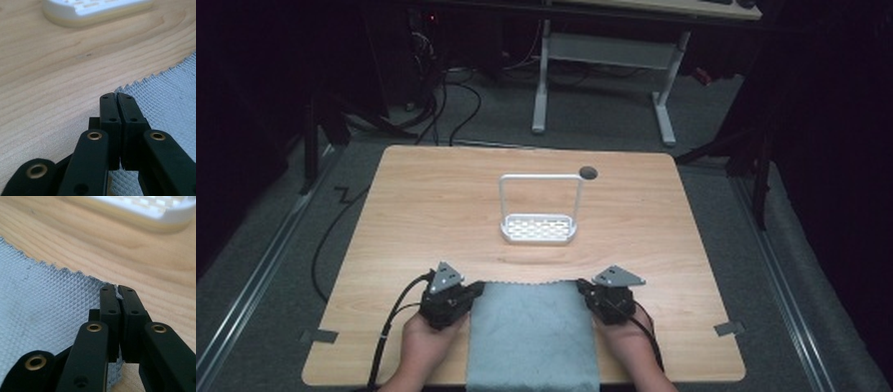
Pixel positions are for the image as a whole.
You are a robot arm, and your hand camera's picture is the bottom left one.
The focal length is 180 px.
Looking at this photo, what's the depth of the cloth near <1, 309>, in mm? about 121 mm
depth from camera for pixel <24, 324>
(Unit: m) about 0.111 m
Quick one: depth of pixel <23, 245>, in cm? about 17.7 cm
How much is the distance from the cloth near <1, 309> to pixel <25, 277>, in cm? about 3.6 cm
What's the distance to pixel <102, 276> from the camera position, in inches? about 6.0 in
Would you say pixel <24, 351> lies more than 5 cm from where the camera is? yes
